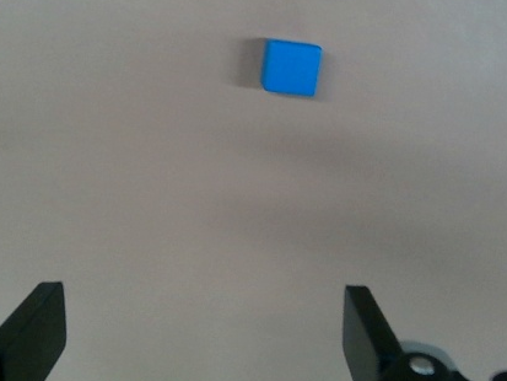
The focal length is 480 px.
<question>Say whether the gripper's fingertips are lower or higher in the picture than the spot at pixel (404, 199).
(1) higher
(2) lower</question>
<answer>2</answer>
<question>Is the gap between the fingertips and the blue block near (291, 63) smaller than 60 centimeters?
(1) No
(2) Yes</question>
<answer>2</answer>
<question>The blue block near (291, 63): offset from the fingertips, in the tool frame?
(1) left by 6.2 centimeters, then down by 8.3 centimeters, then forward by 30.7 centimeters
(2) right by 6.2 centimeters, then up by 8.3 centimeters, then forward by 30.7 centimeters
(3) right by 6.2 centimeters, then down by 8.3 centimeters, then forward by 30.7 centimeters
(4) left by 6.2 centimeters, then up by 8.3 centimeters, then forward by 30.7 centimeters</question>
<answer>2</answer>
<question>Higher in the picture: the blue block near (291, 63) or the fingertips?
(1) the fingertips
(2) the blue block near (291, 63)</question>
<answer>2</answer>
